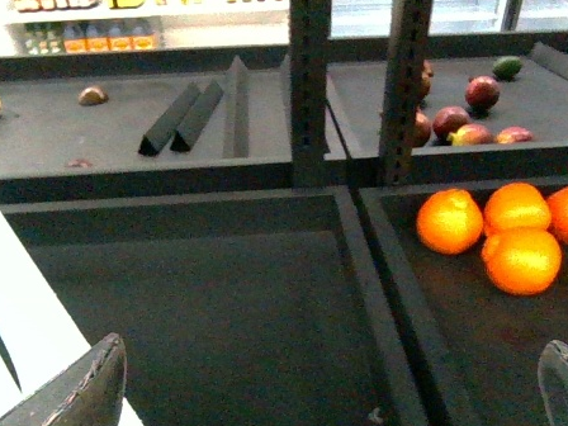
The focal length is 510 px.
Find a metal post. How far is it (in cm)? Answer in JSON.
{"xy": [311, 58], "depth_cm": 71.7}
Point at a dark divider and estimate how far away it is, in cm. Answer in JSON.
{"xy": [405, 312], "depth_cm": 60.3}
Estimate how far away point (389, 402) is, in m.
0.523
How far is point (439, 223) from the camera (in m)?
0.758
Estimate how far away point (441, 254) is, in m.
0.775
